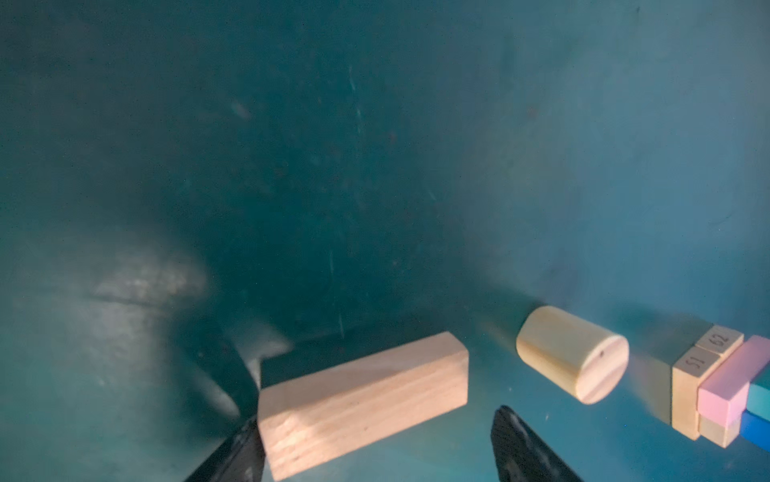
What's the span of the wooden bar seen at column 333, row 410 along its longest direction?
68 millimetres
